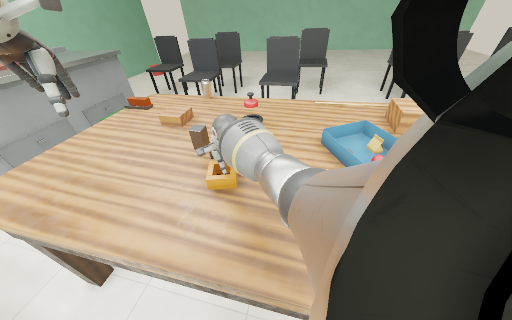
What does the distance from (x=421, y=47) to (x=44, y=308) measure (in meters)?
1.75

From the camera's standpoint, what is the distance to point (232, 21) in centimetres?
660.1

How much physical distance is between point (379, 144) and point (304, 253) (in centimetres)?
80.3

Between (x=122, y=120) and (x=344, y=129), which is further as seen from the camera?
(x=122, y=120)

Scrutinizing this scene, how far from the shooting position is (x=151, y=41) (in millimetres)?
5379

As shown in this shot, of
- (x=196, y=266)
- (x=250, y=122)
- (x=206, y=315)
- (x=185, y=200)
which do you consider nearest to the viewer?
(x=250, y=122)

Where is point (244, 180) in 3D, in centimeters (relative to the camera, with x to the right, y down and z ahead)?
(-4.1, 7.3, 68.8)

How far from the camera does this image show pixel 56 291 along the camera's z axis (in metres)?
1.11

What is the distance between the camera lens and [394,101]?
91.7 centimetres

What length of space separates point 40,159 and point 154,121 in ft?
1.65

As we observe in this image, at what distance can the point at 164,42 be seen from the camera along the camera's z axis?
11.174 ft

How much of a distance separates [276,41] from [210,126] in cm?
208.7

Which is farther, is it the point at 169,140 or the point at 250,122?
the point at 169,140

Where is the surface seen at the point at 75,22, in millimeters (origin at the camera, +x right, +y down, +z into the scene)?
(-3400, -2590, 3622)

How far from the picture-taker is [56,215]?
607 millimetres

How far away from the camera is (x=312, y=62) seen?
3.14m

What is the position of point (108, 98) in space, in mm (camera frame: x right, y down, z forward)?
(-2048, -854, 2669)

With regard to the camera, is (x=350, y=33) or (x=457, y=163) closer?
(x=457, y=163)

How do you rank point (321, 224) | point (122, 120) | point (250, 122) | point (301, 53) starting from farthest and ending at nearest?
point (301, 53) > point (122, 120) > point (250, 122) > point (321, 224)

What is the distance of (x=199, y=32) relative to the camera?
7061 millimetres

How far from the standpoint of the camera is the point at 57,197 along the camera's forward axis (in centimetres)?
66.8

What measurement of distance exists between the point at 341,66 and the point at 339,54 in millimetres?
1483

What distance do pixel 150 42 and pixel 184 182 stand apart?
6329mm
